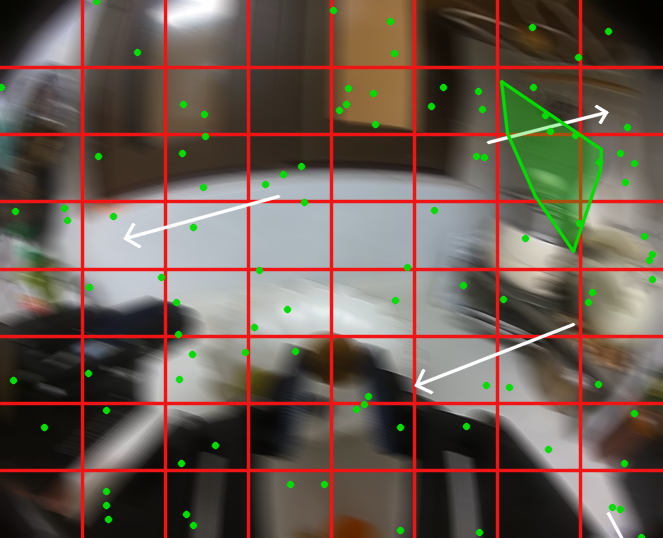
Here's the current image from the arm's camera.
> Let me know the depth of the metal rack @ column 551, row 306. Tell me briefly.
Maybe 284 mm.
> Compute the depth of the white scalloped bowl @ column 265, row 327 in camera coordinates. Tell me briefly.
Close to 410 mm.
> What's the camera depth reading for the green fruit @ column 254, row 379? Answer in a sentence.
The green fruit @ column 254, row 379 sits about 288 mm away.
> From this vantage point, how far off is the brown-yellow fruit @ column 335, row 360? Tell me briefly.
112 mm, roughly.
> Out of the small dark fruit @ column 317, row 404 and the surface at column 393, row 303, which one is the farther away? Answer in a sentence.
The farther one is the surface at column 393, row 303.
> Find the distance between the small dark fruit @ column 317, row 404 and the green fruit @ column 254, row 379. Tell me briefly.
Best guess: 84 mm.
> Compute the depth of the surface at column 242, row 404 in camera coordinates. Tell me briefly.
Roughly 75 mm from the viewpoint.
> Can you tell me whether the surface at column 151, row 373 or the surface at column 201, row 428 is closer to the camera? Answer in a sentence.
The surface at column 201, row 428 sits closer.
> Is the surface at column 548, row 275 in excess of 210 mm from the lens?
Yes
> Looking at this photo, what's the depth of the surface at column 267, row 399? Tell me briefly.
79 mm from the camera.
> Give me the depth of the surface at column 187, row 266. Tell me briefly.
About 387 mm from the camera.
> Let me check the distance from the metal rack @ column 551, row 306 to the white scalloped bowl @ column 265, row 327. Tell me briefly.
Close to 463 mm.
